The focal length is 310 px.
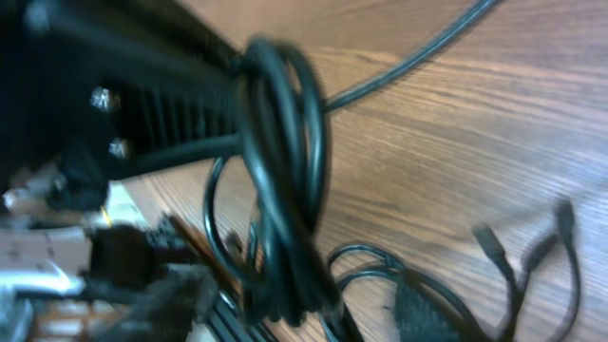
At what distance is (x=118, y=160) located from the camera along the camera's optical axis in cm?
11.2

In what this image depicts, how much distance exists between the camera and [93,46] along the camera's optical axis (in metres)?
0.083

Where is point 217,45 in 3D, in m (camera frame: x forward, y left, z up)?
(0.109, 0.030, 0.044)

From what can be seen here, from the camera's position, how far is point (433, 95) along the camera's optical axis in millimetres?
321

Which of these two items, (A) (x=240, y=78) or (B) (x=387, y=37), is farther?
(B) (x=387, y=37)

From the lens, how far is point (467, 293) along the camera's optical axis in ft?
0.834

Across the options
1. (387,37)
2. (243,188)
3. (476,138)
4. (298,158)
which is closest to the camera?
(298,158)

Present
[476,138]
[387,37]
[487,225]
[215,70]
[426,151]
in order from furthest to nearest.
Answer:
[387,37], [426,151], [476,138], [487,225], [215,70]

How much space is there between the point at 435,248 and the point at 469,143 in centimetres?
10.2

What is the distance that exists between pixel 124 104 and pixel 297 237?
0.076m

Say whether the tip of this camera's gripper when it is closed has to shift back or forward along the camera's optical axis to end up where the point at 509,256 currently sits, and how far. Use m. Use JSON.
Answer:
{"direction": "forward", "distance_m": 0.148}

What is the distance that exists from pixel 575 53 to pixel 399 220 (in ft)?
0.664

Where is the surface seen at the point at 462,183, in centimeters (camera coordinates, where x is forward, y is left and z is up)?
(28.0, -14.7, -1.3)

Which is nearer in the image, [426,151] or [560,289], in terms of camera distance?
[560,289]

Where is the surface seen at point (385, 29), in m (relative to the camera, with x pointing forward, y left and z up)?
(0.387, -0.106, 0.176)

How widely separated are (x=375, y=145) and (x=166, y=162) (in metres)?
0.272

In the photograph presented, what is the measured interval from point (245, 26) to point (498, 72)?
19.43 inches

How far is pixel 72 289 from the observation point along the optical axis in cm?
35.9

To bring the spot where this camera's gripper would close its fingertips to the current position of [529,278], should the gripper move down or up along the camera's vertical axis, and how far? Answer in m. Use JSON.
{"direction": "down", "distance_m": 0.048}

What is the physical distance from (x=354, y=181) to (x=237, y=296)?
0.224m

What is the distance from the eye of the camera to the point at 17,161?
9.9 centimetres

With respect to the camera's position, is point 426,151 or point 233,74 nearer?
point 233,74

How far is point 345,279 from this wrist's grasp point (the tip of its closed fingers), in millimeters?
254

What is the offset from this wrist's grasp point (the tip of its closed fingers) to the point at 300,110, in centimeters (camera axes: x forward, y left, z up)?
(-2.0, 0.0, 4.9)

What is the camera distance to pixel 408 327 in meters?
0.081

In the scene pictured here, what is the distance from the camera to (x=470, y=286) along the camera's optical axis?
25.5 cm

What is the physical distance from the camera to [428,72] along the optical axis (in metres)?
0.332
